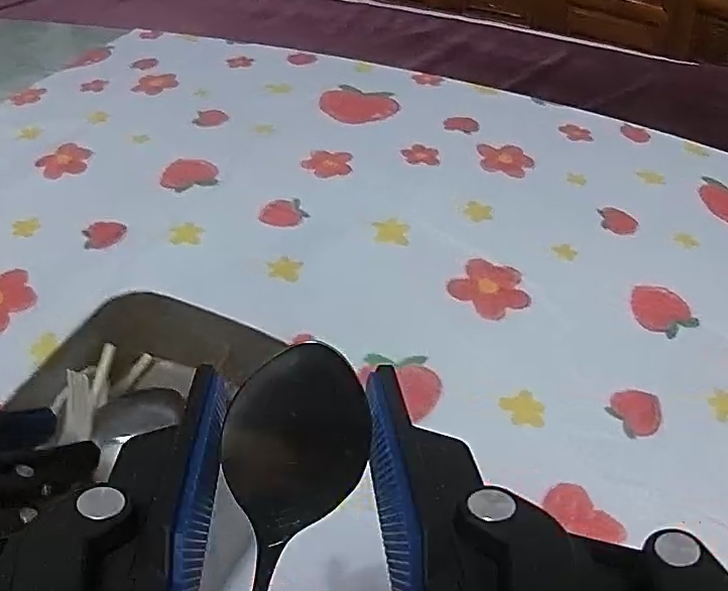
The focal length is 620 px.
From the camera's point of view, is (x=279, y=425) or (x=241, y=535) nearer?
(x=279, y=425)

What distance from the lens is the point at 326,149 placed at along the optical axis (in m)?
0.528

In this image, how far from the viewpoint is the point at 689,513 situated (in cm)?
28.6

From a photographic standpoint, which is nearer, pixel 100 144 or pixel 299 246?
pixel 299 246

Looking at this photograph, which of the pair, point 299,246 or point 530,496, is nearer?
point 530,496

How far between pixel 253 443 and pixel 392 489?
33 mm

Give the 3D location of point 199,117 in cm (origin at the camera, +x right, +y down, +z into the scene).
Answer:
(-15.8, -17.1, 56.8)

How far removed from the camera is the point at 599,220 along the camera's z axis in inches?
18.52

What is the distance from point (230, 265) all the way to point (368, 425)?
0.311 m

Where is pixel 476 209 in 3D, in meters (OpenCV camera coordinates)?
(0.088, -0.065, 0.473)

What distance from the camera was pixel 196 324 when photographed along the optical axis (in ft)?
1.036

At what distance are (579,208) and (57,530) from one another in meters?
0.475

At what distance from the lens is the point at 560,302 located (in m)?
0.402

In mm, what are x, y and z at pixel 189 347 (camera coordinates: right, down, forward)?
(-95, 29, 330)

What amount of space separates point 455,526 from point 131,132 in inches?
21.74

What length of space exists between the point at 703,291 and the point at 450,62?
2.213 ft

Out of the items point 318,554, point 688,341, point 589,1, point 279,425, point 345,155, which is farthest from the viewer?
point 589,1

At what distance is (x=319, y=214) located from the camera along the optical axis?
18.15 inches

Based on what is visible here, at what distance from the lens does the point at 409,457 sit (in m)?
0.093

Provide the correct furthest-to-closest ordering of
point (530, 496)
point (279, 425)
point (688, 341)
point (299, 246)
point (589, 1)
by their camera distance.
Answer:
point (589, 1)
point (299, 246)
point (688, 341)
point (530, 496)
point (279, 425)

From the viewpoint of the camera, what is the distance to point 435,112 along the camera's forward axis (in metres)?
0.591

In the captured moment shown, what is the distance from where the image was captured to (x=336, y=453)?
4.57 inches

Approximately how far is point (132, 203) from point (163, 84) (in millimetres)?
231
